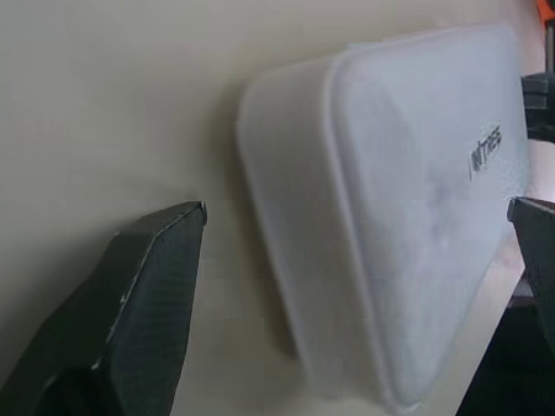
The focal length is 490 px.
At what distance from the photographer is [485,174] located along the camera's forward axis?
150 mm

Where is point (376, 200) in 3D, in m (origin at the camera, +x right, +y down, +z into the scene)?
(0.019, -0.001, 0.091)

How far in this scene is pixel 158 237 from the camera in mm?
75

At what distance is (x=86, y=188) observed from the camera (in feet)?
0.282

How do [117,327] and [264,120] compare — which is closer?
[117,327]

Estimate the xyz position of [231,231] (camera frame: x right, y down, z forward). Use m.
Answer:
(-0.010, 0.005, 0.111)

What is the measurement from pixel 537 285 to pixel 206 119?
0.241 feet

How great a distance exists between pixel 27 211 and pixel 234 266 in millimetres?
47

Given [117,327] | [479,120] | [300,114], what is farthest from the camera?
[479,120]

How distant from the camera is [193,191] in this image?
0.339 ft

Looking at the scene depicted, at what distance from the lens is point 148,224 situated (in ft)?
0.258

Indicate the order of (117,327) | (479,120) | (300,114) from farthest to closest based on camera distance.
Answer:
(479,120), (300,114), (117,327)

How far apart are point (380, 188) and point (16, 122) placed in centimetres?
6.3

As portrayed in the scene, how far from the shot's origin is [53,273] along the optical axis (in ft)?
0.271

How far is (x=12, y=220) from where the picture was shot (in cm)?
7.7

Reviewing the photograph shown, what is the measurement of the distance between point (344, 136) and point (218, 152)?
1.33 inches

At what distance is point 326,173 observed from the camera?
8.7 centimetres

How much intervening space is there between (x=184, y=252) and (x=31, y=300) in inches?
0.99

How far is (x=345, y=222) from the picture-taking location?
0.293 ft

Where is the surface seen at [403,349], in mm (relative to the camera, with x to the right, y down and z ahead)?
(26, 29, 98)

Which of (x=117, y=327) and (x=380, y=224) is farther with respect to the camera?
(x=380, y=224)

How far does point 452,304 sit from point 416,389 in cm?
2.8

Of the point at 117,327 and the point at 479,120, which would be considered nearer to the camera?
the point at 117,327
